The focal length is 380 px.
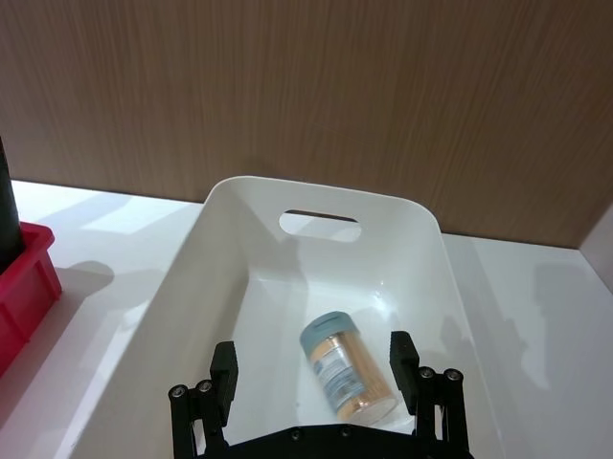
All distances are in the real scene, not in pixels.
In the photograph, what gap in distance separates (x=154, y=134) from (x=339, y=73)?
0.227 meters

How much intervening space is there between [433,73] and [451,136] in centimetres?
7.6

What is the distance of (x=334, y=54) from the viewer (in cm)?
37.5

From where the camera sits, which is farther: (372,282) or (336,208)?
(372,282)

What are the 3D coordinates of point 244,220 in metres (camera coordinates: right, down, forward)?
(-0.058, -0.009, 0.362)

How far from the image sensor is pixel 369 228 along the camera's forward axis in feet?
1.187

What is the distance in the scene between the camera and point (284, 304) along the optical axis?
381 mm

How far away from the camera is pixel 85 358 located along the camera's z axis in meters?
0.316

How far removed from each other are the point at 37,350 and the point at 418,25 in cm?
44.7

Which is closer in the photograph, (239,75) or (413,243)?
(413,243)

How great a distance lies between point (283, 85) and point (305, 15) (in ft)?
0.232

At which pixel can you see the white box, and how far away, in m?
(316, 190), 0.343 m

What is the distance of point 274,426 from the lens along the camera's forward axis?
0.949 feet

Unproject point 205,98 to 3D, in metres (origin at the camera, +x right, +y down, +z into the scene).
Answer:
(-0.110, -0.145, 0.414)

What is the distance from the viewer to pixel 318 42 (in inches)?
14.54

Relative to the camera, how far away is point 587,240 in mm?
495

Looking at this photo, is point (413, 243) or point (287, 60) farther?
point (287, 60)

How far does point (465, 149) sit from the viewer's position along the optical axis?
431mm
